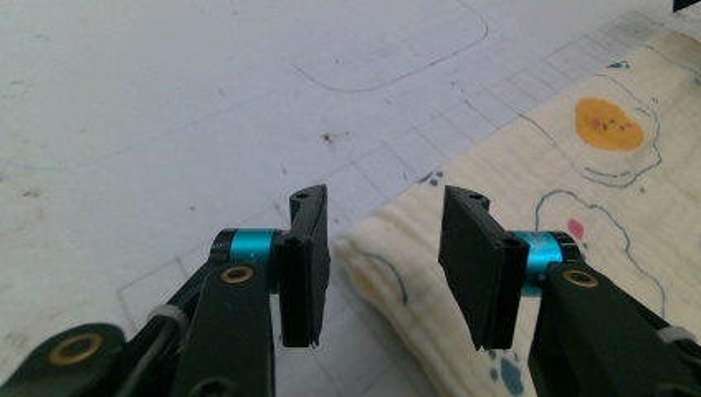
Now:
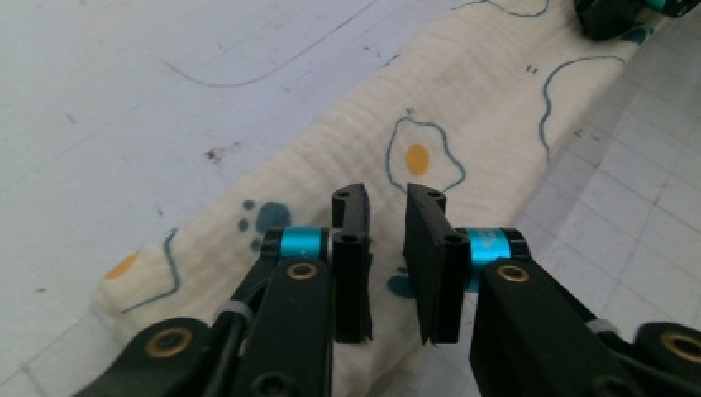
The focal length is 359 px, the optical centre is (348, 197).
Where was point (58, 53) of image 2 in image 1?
[214, 45]
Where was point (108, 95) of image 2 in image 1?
[249, 80]
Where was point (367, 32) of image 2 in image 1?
[454, 71]
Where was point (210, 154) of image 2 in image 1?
[326, 137]
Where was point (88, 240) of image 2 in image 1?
[228, 180]
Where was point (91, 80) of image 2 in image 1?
[237, 68]
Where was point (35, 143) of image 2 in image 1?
[193, 104]
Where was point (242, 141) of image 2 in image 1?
[351, 132]
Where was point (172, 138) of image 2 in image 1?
[297, 120]
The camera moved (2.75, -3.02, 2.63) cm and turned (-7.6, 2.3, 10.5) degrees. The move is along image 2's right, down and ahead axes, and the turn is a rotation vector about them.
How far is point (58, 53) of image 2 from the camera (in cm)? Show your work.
Same point in image 1: (214, 45)
Lens distortion: small
Corrected for the turn = (214, 45) rotated by (7.6, -2.3, -10.5) degrees = (156, 14)
Disparity in x = 156 - 58 = 98 px
Pixels from centre = 156 - 348 = -192 px
Depth = (focal length * move right - pixels from centre * move ahead) / disparity = (359 * 2.75 - (-192) * 2.63) / 98 = (987.25 - (-504.96)) / 98 = 1492.21 / 98 = 15.2 cm
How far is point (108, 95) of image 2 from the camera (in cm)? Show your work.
Same point in image 1: (249, 80)
Lens distortion: small
Corrected for the turn = (249, 80) rotated by (7.6, -2.3, -10.5) degrees = (202, 46)
Disparity in x = 202 - 108 = 94 px
Pixels from centre = 202 - 348 = -146 px
Depth = (focal length * move right - pixels from centre * move ahead) / disparity = (359 * 2.75 - (-146) * 2.63) / 94 = (987.25 - (-383.98)) / 94 = 1371.23 / 94 = 14.6 cm
